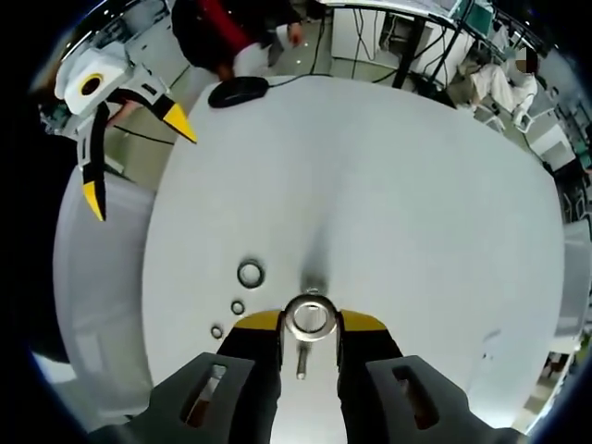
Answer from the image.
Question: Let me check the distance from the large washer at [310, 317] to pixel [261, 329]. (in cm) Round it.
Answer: approx 14 cm

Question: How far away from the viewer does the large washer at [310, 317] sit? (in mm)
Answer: Its depth is about 208 mm.

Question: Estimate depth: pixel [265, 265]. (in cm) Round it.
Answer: Estimated at 22 cm.

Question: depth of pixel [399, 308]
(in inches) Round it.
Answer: Estimated at 8 in.

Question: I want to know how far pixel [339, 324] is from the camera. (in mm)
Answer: 90 mm.

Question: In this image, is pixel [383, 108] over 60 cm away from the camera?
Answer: No.

